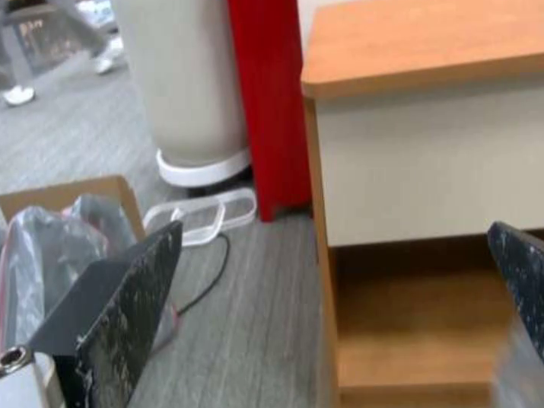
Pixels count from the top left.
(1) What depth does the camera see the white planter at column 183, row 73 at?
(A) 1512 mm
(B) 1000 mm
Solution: (B) 1000 mm
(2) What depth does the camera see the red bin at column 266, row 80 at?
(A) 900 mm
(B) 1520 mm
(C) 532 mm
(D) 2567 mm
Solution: (A) 900 mm
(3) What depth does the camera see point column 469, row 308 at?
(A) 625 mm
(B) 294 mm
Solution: (A) 625 mm
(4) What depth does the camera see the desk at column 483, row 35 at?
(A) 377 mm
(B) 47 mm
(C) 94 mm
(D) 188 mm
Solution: (A) 377 mm
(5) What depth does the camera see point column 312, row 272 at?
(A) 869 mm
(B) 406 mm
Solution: (A) 869 mm
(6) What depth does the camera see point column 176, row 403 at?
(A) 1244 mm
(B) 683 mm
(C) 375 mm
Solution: (B) 683 mm
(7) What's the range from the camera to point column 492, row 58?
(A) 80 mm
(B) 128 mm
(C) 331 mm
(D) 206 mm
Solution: (C) 331 mm
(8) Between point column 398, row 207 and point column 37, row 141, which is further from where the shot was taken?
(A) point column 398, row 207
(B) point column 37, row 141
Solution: (B) point column 37, row 141
